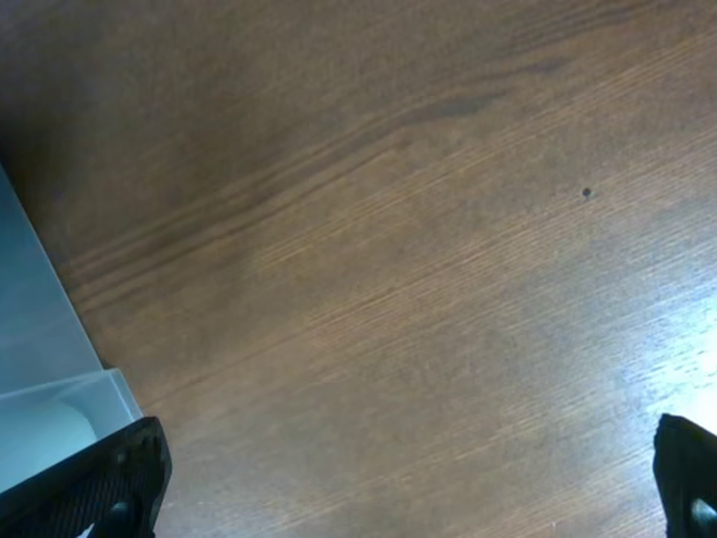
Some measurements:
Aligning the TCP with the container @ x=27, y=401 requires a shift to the left.
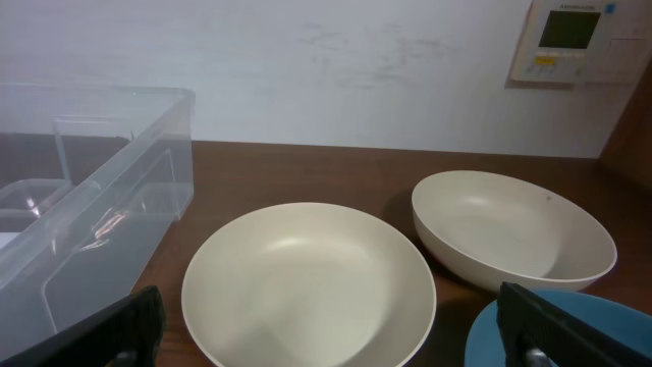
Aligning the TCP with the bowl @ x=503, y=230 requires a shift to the right.
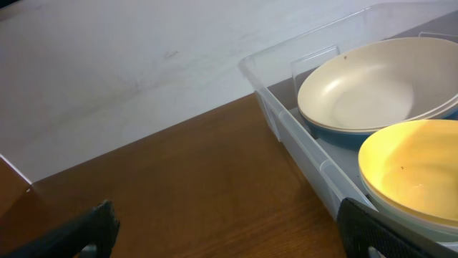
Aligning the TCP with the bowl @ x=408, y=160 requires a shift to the right.
